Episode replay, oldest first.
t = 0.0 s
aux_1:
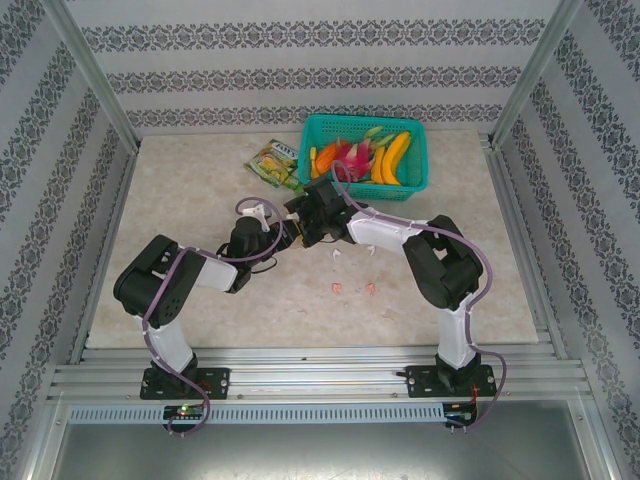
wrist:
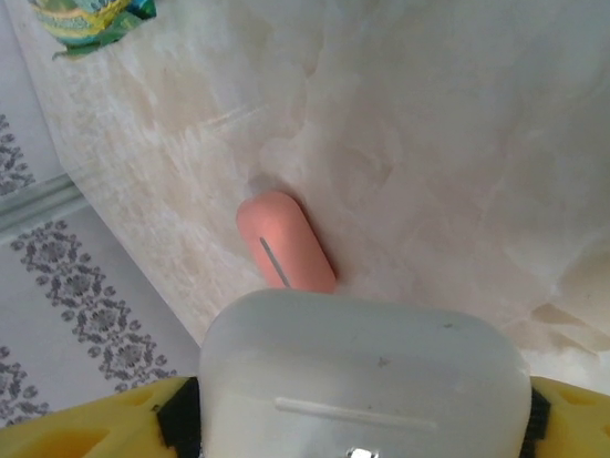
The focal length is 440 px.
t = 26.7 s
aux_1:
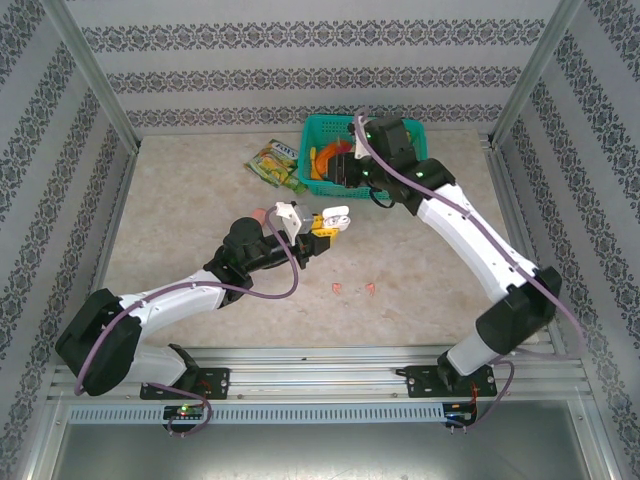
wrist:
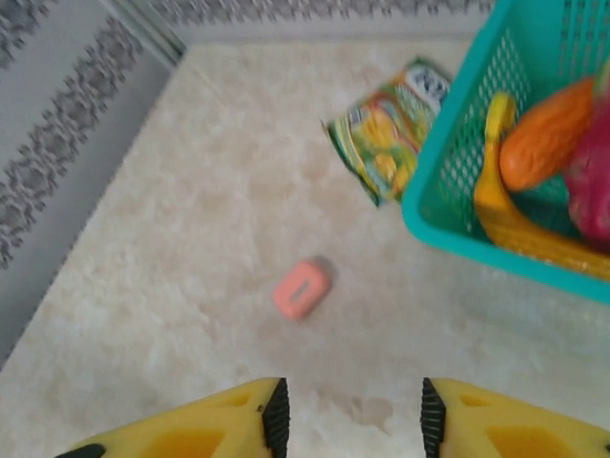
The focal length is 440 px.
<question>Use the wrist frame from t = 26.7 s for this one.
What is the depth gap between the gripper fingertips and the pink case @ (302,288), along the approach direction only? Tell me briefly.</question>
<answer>Close to 29.9 centimeters.</answer>
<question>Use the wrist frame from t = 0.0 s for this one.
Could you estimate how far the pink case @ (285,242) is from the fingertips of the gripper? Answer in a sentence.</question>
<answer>The gap is 10.9 centimeters.</answer>
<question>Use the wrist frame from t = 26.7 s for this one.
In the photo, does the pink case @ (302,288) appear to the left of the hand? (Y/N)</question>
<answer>Y</answer>
